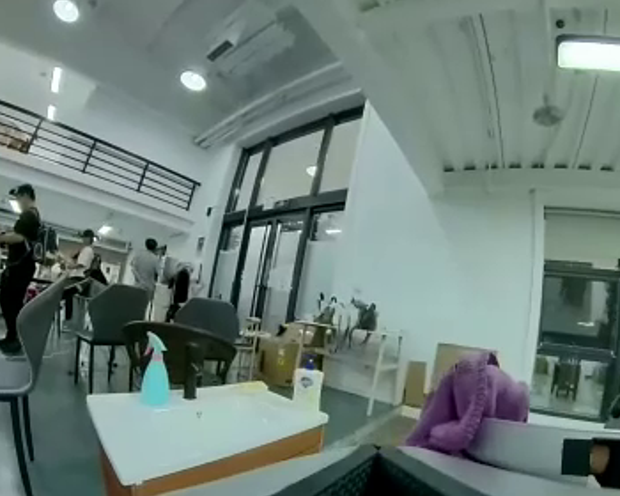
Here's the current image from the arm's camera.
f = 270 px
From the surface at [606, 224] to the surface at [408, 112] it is 7.8 ft.
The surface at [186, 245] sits 20.2 ft from the camera.
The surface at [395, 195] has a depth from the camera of 10.7 ft.
